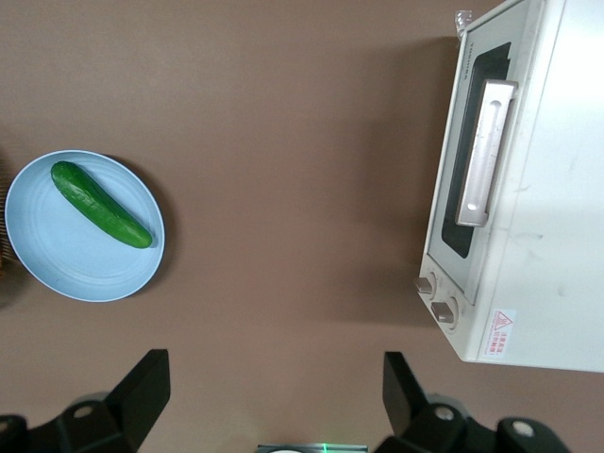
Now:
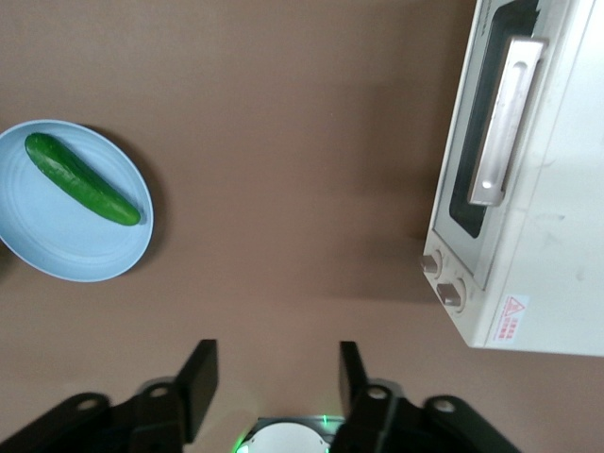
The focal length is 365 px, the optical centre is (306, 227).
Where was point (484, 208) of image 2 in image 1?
[471, 230]
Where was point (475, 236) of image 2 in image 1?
[464, 256]
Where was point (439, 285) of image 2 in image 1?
[433, 303]
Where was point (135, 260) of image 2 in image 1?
[144, 282]
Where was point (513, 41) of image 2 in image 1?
[488, 83]
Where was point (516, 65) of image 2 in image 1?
[492, 103]
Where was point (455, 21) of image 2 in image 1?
[442, 66]
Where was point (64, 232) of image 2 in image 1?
[79, 254]
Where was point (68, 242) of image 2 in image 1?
[82, 263]
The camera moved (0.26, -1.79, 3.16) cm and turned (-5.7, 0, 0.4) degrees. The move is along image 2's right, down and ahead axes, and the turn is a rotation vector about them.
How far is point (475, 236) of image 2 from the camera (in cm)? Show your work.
In image 1: (464, 256)
Lens distortion: small
Without the rotation = (464, 256) rotated by (5.7, 0, -0.4) degrees = (464, 219)
Shift in y = 219 - 236 = -17 px
Pixels from centre = 219 - 227 = -8 px
Depth = (focal length × move down - pixels from centre × move ahead) / shift = (365 × (-1.79) - (-8) × 3.16) / (-17) = (-653.35 - (-25.28)) / (-17) = -628.07 / (-17) = 36.9 cm
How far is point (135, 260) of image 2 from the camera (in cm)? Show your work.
In image 1: (144, 282)
Lens distortion: small
Without the rotation = (144, 282) rotated by (5.7, 0, -0.4) degrees = (146, 246)
Shift in y = 246 - 260 = -14 px
Pixels from centre = 246 - 227 = 19 px
Depth = (focal length × move down - pixels from centre × move ahead) / shift = (365 × (-1.79) - 19 × 3.16) / (-14) = (-653.35 - 60.04) / (-14) = -713.39 / (-14) = 51.0 cm
